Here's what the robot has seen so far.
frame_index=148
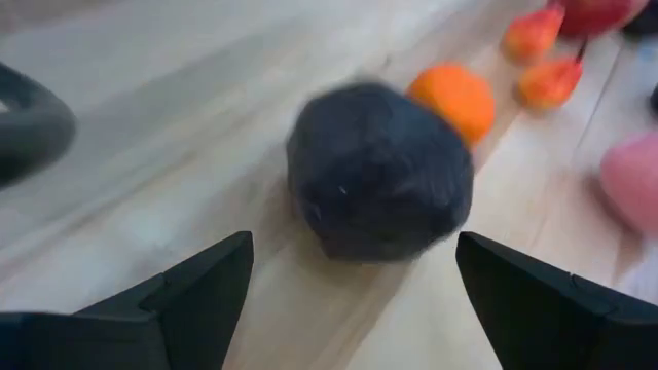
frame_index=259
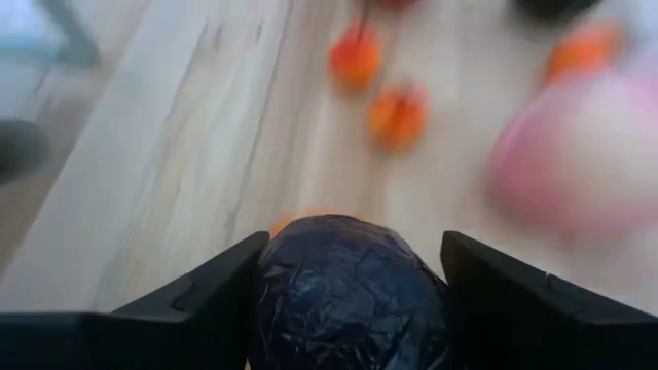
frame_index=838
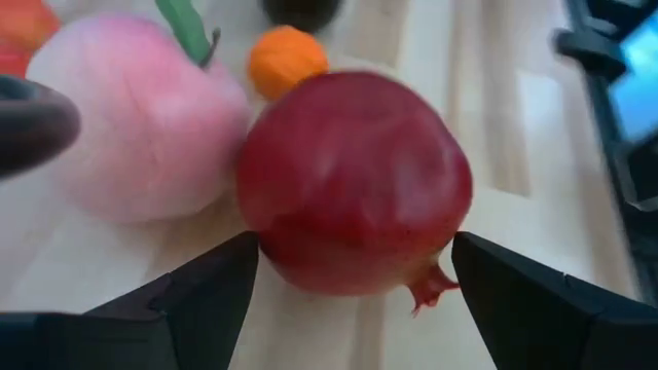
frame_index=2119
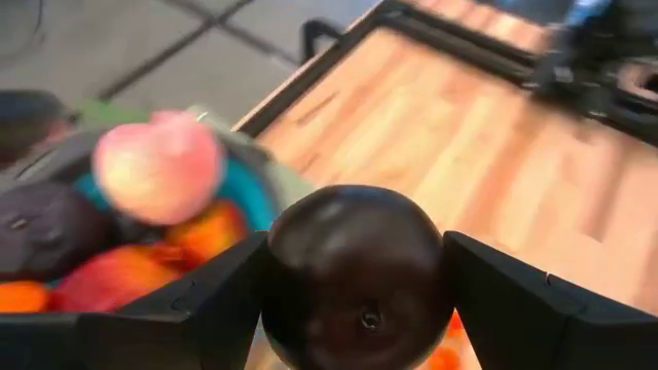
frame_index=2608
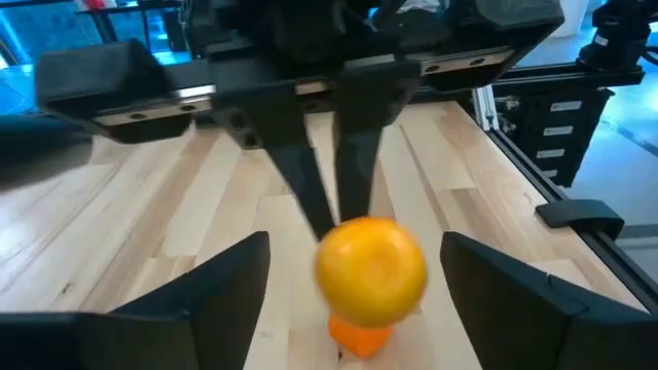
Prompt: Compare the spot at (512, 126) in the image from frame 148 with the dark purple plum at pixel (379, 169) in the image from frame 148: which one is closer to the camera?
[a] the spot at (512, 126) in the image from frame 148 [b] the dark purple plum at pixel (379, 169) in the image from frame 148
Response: [b]

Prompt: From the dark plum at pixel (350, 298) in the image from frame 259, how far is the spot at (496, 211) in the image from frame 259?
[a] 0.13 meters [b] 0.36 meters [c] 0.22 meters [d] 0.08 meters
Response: [a]

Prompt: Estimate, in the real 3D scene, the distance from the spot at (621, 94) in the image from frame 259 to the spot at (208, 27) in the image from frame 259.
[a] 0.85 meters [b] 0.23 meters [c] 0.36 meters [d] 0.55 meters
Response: [b]

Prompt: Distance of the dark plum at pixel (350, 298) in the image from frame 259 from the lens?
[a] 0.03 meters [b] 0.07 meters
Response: [b]

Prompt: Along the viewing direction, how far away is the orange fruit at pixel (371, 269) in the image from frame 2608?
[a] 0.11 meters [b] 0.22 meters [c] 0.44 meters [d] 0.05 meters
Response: [a]

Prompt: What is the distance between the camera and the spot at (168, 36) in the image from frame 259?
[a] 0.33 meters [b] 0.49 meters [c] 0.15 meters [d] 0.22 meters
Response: [d]

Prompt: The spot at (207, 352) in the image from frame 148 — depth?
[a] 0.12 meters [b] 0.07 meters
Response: [b]

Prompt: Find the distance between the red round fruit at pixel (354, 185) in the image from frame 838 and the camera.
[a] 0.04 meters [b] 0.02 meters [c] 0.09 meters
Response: [c]

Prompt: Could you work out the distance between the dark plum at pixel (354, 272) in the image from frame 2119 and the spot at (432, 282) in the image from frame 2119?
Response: 0.02 meters

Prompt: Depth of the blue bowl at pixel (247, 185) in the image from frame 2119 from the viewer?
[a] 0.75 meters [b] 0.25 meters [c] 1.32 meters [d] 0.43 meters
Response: [b]

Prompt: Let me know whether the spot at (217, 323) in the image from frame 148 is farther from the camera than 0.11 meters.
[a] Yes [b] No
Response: [b]

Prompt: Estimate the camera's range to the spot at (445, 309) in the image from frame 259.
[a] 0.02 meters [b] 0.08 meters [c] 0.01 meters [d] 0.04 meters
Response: [b]

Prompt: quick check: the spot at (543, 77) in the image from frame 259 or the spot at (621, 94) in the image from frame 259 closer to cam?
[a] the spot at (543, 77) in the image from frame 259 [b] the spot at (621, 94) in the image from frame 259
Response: [b]

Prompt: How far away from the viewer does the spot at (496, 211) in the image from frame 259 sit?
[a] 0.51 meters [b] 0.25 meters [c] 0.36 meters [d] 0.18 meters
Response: [d]

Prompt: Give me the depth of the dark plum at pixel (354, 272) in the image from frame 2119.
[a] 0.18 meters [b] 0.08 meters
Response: [b]

